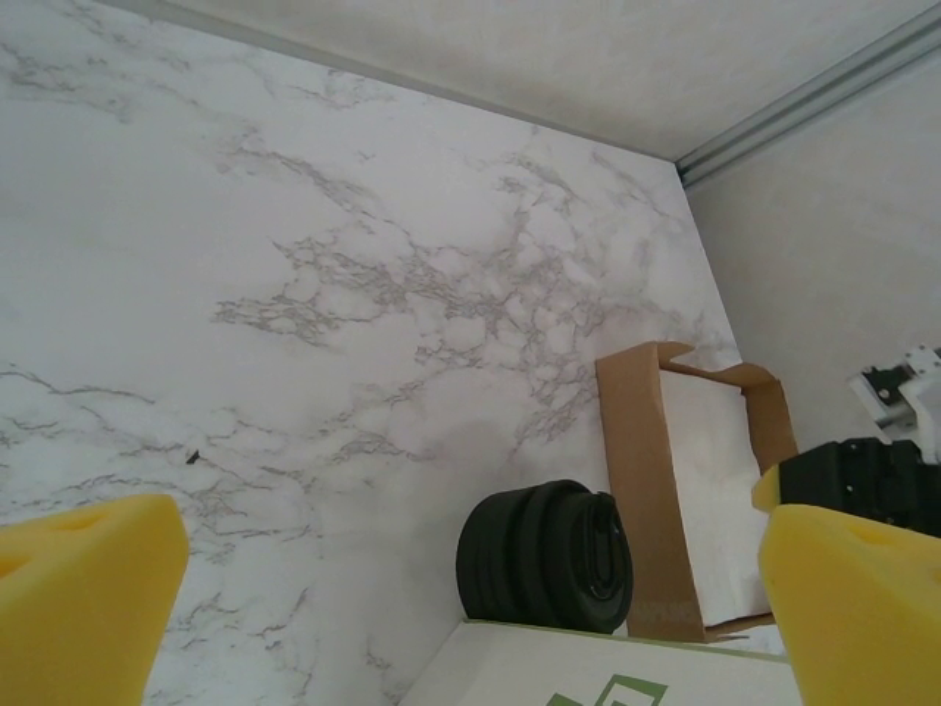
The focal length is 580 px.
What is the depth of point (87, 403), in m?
0.234
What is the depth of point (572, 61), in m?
0.474
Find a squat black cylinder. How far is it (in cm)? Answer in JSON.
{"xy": [544, 558], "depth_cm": 28.6}
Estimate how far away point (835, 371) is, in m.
0.635
